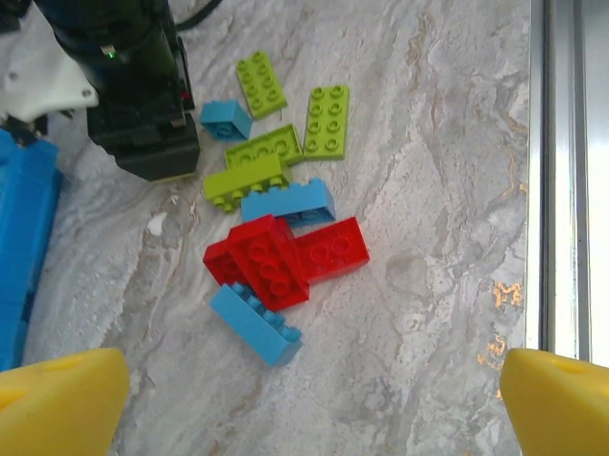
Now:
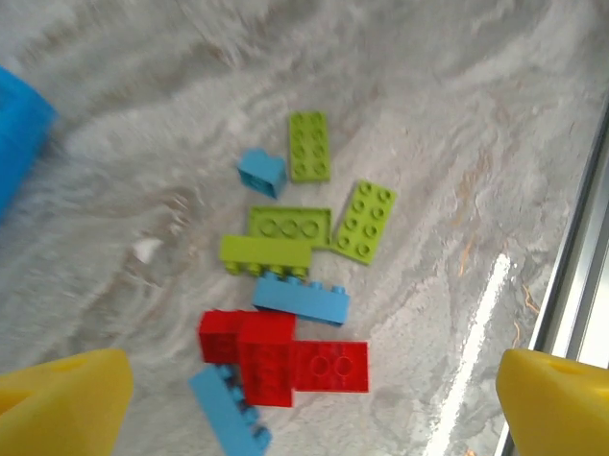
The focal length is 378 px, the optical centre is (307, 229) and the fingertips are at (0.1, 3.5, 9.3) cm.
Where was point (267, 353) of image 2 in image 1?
[260, 250]
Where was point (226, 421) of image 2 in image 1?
[253, 329]
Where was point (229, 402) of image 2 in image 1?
[249, 311]
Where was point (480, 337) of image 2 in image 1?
[473, 177]
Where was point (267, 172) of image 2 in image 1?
[225, 114]
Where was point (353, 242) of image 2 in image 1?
[321, 142]
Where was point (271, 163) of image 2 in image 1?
[226, 106]
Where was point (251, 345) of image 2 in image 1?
[240, 245]
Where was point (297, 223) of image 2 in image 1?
[267, 148]
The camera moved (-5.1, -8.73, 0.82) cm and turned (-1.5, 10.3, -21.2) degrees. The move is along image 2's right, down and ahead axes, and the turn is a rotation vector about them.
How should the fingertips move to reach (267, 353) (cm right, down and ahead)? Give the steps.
In image 1: (260, 250)
Lens distortion: small
With the camera's turn undone = (260, 250) rotated by (1.5, -10.3, 21.2) degrees = (187, 209)
Parallax in y = 209 − 353 = -144 px
Pixels from centre = 209 − 229 = -20 px
Depth = (focal length × move down − pixels from centre × move ahead) ÷ parallax = (378 × (-8.73) − (-20) × 0.82) ÷ (-144) = (-3299.94 − (-16.4)) ÷ (-144) = -3283.54 ÷ (-144) = 22.8 cm
Right of the camera = (x − centre x) × depth ÷ focal length = (267 − 307) × 22.8 ÷ 378 = -2.4 cm
Down from the camera = (y − centre y) × depth ÷ focal length = (353 − 229) × 22.8 ÷ 378 = 7.5 cm
Offset = (right, down, depth) − fingertips = (-2.4, 7.5, 22.8) − (0.1, 3.5, 9.3) = (-2.5, 4.0, 13.5) cm
Between the fingers? no
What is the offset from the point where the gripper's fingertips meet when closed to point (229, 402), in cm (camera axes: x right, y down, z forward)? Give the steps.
In image 1: (249, 311)
Lens distortion: small
With the camera's turn undone = (249, 311) rotated by (1.5, -10.3, 21.2) degrees = (153, 264)
Parallax in y = 264 − 402 = -138 px
Pixels from centre = 264 − 229 = 35 px
Depth = (focal length × move down − pixels from centre × move ahead) ÷ parallax = (378 × (-8.73) − 35 × 0.82) ÷ (-138) = (-3299.94 − 28.7) ÷ (-138) = -3328.64 ÷ (-138) = 24.1 cm
Right of the camera ≈ -5.0 cm
Down from the camera ≈ 11.2 cm
Offset = (right, down, depth) − fingertips = (-5.0, 11.2, 24.1) − (0.1, 3.5, 9.3) = (-5.1, 7.7, 14.8) cm
Between the fingers? no
